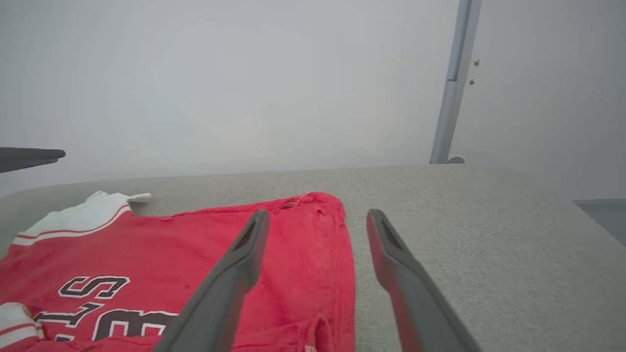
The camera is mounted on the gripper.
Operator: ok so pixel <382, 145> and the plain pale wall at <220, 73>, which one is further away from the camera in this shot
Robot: pixel <382, 145>
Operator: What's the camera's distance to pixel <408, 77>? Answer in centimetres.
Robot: ~47.5 centimetres
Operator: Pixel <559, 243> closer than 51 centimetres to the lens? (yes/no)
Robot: yes
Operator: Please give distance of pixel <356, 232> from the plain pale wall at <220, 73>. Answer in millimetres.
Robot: ~419 millimetres
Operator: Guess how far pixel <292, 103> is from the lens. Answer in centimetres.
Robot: ~51.3 centimetres
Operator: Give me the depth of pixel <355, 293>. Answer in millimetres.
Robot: ~207 millimetres
